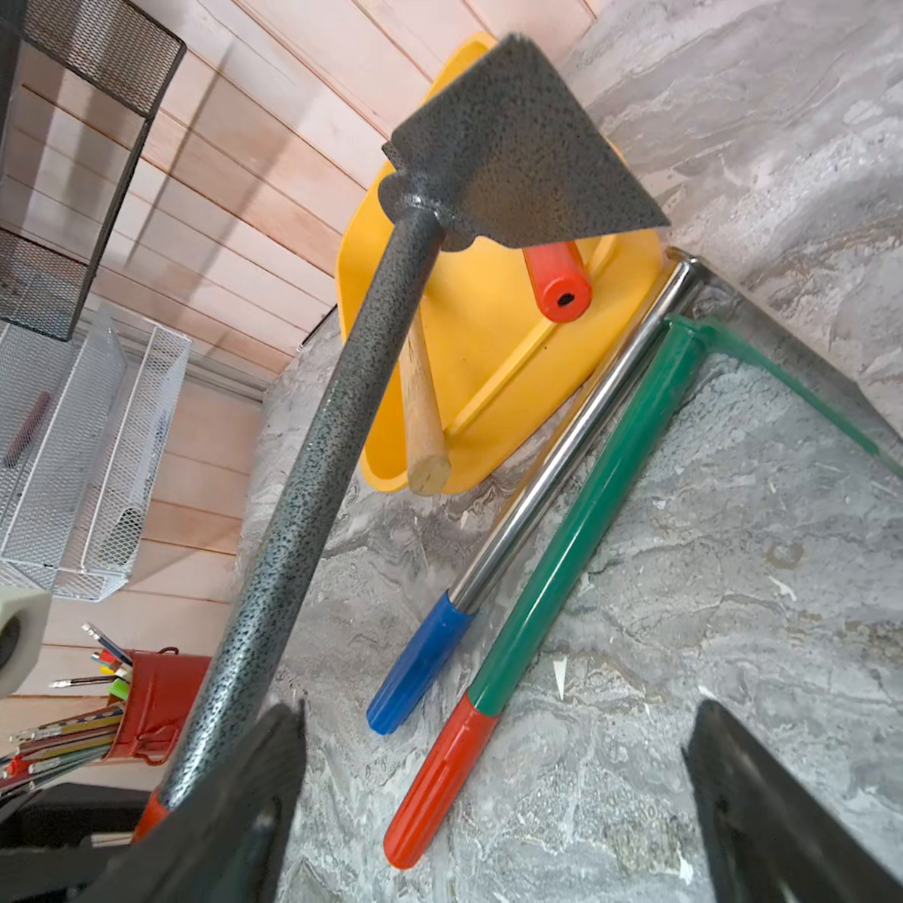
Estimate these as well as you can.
1. If a torch held at the camera lights two identical objects, which ends up lit more strongly, the blue grip at x=421, y=667 or the blade at x=524, y=156?
the blade
2. Rebuilding this photo as paper cutout layers, should the blue grip at x=421, y=667 be placed behind the blade at x=524, y=156?
yes
